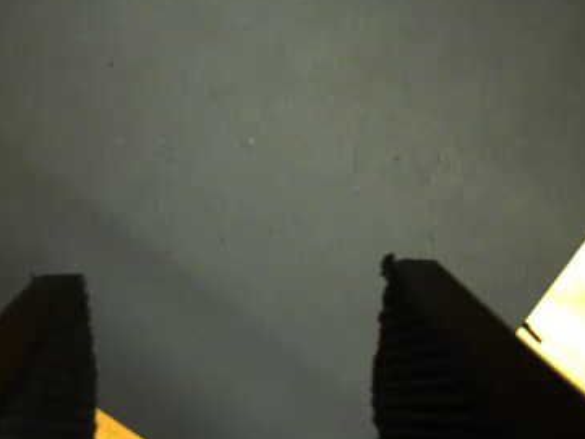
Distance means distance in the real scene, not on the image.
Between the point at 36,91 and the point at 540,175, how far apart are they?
0.692ft

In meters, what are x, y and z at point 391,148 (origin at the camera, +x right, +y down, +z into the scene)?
(0.041, -0.030, 0.411)

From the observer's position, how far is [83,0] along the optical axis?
389mm

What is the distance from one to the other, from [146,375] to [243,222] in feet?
0.24

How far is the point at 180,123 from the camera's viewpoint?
15.67 inches

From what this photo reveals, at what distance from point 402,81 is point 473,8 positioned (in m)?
0.04

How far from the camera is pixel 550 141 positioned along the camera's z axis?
0.42m

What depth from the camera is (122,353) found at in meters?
0.41

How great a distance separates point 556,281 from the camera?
1.407ft

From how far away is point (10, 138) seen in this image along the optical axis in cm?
39.1

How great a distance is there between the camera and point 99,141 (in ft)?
1.30

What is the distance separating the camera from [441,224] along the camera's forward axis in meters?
0.42

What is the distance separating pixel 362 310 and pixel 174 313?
7.8 cm

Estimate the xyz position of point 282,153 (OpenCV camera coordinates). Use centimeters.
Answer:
(-0.4, -2.7, 40.4)

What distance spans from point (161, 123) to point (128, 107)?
1.5 centimetres

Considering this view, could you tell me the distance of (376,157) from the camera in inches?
16.15

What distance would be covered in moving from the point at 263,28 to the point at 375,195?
8.3 cm

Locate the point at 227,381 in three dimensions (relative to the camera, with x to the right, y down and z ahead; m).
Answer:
(-0.027, 0.067, 0.410)
